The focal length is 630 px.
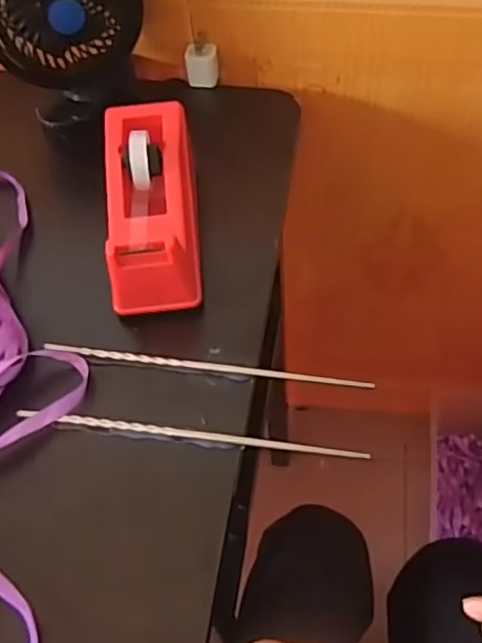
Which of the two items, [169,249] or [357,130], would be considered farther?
[357,130]

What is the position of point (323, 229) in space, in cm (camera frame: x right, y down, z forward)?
(10.4, -11.5, 78.3)

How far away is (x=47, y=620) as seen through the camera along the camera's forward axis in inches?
13.96

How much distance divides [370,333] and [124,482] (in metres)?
0.72

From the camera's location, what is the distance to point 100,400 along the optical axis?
43.2 cm

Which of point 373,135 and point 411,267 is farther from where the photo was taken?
point 411,267

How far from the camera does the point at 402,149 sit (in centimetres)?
66.1

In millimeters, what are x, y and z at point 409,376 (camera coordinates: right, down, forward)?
(302, 97, 1118)

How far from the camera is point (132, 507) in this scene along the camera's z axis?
15.01 inches

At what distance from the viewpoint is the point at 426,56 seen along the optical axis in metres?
0.56

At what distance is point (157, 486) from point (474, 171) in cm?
49.4

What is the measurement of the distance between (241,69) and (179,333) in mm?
296

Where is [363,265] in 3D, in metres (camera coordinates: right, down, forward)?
(0.168, -0.077, 0.850)

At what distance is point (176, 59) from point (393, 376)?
719 mm

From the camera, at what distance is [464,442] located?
3.741 feet

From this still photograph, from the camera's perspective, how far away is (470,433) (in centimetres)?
115.5

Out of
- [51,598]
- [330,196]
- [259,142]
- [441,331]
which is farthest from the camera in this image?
[441,331]

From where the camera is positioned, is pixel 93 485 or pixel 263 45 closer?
pixel 93 485

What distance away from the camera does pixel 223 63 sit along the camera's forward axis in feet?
1.97

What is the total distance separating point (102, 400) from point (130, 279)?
8.3 cm

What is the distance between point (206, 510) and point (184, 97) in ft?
1.31

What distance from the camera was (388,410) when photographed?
1209 millimetres

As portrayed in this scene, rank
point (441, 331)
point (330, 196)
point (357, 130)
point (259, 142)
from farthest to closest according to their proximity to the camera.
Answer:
point (441, 331) > point (330, 196) > point (357, 130) > point (259, 142)
